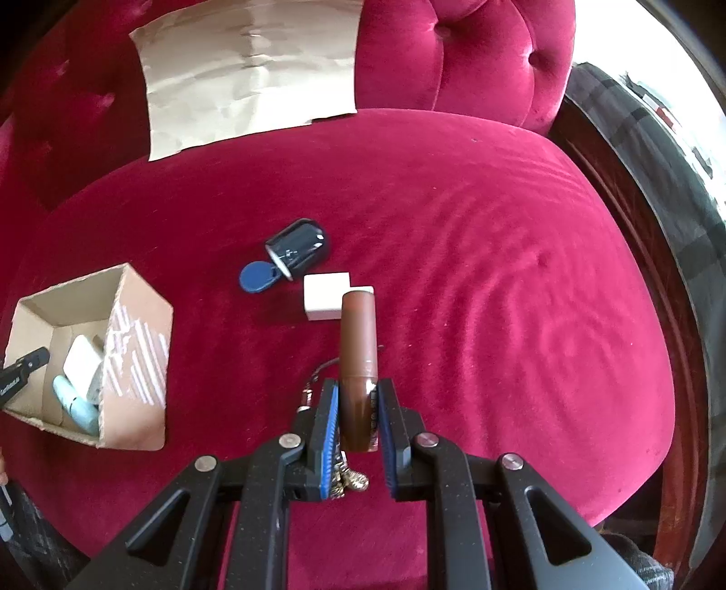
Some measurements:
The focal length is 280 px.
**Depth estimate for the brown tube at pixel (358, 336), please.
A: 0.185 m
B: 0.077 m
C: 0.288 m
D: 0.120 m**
D

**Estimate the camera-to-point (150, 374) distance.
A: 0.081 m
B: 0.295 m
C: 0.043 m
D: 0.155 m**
D

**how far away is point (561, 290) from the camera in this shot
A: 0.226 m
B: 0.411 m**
A

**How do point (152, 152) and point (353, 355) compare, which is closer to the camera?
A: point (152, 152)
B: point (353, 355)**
B

